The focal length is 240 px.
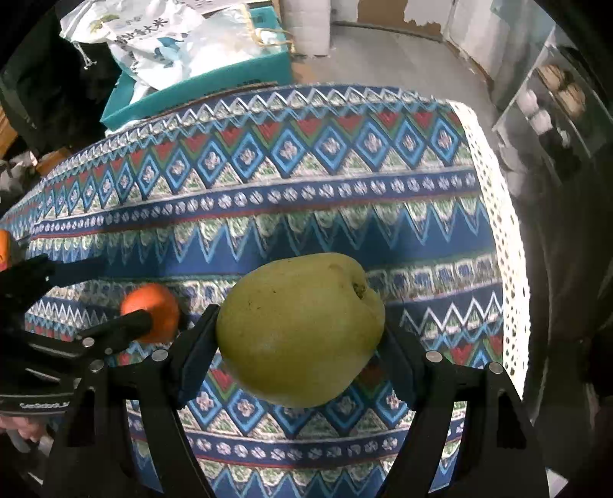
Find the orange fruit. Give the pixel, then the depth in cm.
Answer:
(157, 306), 14.3 cm

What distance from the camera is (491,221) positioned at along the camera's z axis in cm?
14.5

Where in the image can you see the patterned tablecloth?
[268, 184]

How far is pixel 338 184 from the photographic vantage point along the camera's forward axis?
0.186 meters

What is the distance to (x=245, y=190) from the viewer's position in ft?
0.634

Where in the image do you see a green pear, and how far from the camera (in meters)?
(302,329), 0.076 meters

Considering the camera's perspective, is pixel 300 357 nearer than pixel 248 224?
Yes

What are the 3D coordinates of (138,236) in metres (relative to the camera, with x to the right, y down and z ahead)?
(-0.155, -0.011, 0.194)

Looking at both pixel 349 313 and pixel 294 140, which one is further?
pixel 294 140

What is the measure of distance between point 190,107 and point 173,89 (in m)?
0.152

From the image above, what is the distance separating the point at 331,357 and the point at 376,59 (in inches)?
46.73

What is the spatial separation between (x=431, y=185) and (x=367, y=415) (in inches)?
7.38

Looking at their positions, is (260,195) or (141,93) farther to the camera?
(141,93)

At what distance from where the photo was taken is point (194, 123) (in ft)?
0.641

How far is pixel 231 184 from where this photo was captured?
0.641 ft

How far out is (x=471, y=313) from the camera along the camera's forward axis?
0.441 ft

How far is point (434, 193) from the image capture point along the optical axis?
0.168 m

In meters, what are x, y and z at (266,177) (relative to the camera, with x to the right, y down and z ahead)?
(-0.025, -0.059, 0.193)

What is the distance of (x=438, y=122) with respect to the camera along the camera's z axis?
0.555 ft

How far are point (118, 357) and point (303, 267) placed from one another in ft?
0.702
